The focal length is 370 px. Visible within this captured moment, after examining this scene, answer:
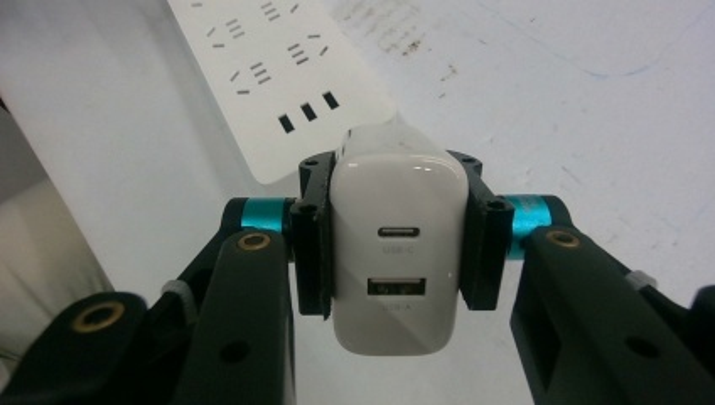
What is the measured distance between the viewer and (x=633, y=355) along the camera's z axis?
0.161 feet

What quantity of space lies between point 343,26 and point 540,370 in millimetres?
254

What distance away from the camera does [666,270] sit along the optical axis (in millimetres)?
184

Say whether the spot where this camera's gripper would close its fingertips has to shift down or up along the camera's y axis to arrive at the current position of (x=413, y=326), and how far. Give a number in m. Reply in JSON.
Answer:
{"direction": "down", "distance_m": 0.027}

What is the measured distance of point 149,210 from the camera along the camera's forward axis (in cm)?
22.5

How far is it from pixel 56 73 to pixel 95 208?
0.126m

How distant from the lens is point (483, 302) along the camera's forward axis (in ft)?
0.297

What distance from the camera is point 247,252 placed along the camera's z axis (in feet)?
0.239

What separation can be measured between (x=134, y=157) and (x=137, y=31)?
0.113 metres

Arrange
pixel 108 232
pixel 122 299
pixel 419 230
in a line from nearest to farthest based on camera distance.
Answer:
pixel 122 299 → pixel 419 230 → pixel 108 232

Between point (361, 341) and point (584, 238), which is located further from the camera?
point (361, 341)

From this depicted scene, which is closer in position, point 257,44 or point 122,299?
point 122,299

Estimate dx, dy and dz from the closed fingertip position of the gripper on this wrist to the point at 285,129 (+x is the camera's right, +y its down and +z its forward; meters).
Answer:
(-0.048, -0.046, 0.088)

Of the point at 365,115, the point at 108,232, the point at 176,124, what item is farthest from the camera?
the point at 176,124

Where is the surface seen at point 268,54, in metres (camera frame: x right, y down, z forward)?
(-0.053, -0.089, 0.221)

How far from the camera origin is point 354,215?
0.298 ft

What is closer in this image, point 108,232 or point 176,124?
point 108,232

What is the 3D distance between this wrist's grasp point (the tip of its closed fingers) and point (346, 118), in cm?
10.2

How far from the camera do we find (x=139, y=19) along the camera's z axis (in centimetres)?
28.5

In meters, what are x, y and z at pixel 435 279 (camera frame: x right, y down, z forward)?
(0.020, 0.020, 0.094)

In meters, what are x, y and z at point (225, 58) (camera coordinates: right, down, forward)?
(-0.081, -0.088, 0.224)

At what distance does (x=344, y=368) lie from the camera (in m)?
0.182

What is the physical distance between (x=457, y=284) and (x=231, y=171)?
173 millimetres

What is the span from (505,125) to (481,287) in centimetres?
16.1

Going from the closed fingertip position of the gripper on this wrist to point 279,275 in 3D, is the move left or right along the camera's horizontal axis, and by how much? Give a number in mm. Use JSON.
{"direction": "left", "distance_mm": 23}

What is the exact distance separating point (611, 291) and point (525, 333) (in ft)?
0.070

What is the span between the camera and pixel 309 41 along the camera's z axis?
0.727ft
